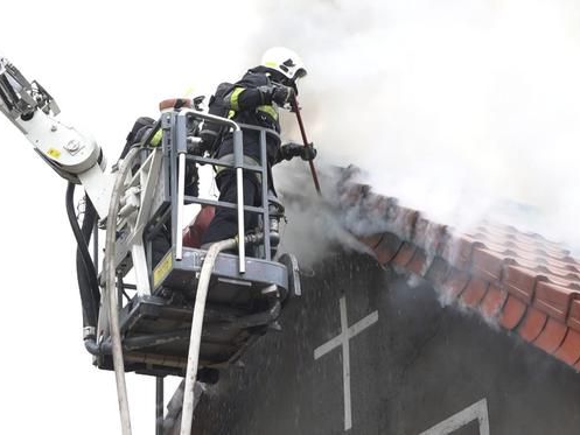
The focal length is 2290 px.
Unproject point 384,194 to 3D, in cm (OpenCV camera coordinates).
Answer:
(61, -15, 1485)

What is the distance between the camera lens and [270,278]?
1366cm

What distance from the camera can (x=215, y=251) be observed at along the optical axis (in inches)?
516

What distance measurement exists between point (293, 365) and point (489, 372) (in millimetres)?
4181

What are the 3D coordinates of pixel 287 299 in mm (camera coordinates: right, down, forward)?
(-14, 506, 14164)

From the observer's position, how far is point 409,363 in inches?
577

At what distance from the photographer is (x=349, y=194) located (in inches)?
614

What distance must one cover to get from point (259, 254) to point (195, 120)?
3.33 feet

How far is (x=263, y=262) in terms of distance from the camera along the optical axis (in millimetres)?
13657

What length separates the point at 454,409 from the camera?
13543mm

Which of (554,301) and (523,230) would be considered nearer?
(554,301)

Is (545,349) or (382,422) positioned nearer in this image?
(545,349)

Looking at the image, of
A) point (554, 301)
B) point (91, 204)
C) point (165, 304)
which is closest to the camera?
point (554, 301)

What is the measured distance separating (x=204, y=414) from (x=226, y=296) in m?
5.64

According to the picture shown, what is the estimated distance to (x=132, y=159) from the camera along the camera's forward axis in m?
15.2

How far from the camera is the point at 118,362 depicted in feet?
43.4

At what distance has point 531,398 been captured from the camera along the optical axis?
1250 cm

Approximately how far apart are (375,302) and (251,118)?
5.50 feet

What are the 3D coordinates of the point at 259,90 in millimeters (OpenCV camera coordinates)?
(-194, -812, 14595)

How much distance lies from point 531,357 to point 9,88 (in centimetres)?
552

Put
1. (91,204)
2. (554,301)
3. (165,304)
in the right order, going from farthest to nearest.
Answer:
1. (91,204)
2. (165,304)
3. (554,301)

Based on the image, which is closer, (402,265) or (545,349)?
(545,349)

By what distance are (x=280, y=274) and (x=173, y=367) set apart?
285 cm
